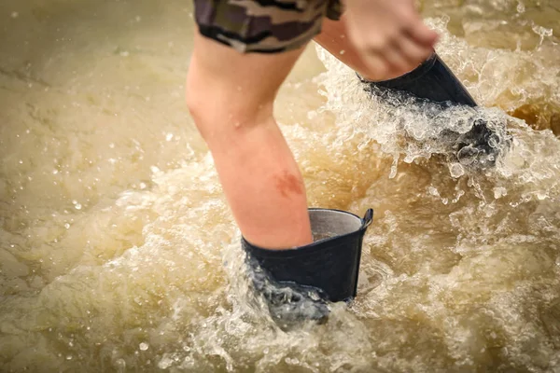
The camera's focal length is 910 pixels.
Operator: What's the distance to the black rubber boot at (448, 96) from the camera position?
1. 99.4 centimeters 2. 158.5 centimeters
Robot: 1. 99.4 centimeters
